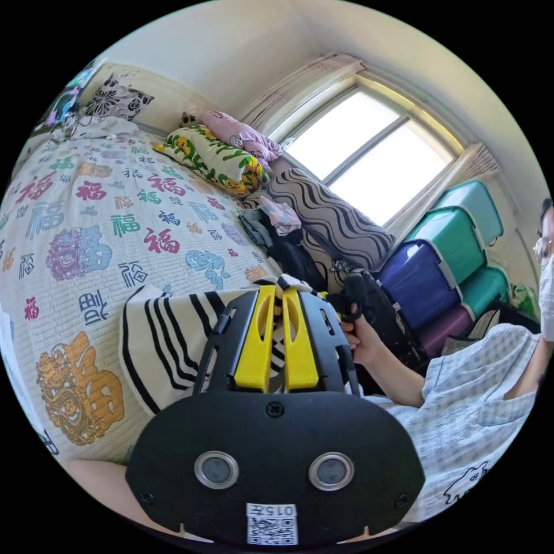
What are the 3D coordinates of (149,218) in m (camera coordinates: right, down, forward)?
(-0.528, -0.256, 0.488)

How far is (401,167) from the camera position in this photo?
4.315 ft

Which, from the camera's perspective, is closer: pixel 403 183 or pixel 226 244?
pixel 226 244

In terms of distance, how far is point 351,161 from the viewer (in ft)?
5.074

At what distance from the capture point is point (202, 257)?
1.957ft

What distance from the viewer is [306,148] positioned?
5.790 ft

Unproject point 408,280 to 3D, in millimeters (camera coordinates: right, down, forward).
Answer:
(777, -14, 796)

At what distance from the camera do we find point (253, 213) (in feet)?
3.685

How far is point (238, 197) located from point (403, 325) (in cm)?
171.7

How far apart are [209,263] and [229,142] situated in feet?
4.355

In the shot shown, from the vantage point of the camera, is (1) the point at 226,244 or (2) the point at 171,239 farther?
(1) the point at 226,244

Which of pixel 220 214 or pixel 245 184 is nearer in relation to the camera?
pixel 220 214

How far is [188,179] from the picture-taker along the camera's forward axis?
967mm

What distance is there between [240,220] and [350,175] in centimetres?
149.2

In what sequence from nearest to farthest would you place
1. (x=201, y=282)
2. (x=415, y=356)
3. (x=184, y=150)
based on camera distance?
1. (x=201, y=282)
2. (x=415, y=356)
3. (x=184, y=150)

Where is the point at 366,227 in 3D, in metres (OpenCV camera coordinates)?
(0.724, -0.461, 1.202)

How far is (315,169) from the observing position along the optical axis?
69.73 inches

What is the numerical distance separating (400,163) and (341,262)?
159.5cm

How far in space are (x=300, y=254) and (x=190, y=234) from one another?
2.351 ft

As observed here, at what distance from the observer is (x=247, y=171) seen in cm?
123.4

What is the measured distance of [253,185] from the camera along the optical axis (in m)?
1.477

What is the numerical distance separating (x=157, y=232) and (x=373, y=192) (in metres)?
2.051

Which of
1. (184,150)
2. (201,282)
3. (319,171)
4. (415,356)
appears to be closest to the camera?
(201,282)
